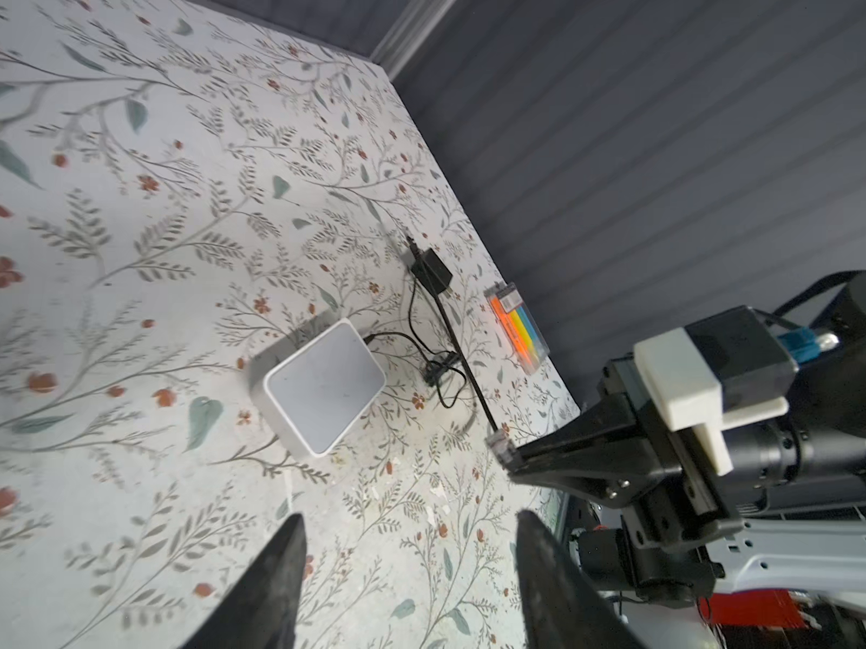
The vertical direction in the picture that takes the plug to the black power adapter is up.
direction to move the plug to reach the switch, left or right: left
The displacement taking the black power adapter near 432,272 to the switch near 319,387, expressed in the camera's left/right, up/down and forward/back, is 3.9 inches left, 4.2 inches down and 7.0 inches back.
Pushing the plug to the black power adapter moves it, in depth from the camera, farther
